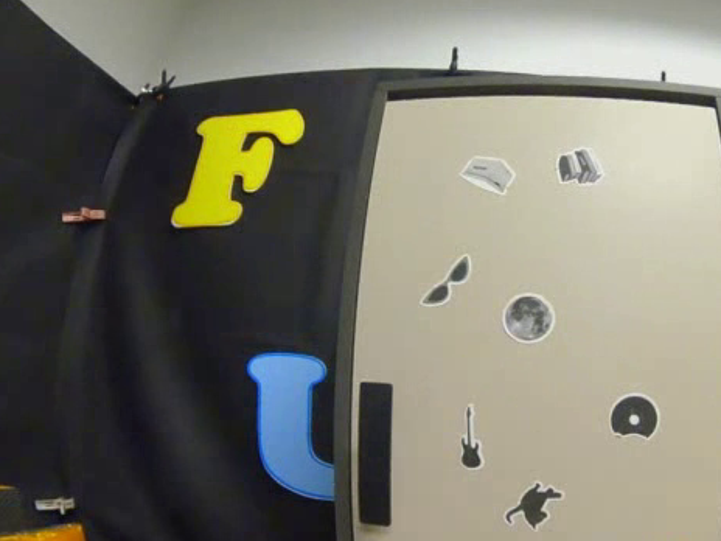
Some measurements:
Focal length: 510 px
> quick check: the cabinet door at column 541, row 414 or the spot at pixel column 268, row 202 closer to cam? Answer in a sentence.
Of the cabinet door at column 541, row 414 and the spot at pixel column 268, row 202, the camera is closer to the cabinet door at column 541, row 414.
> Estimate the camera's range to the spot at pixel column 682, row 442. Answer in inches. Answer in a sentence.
The distance from the camera to the spot at pixel column 682, row 442 is 13.8 inches.
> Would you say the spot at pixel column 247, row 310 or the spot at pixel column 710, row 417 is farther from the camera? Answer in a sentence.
Between the spot at pixel column 247, row 310 and the spot at pixel column 710, row 417, the greater distance from the camera belongs to the spot at pixel column 247, row 310.
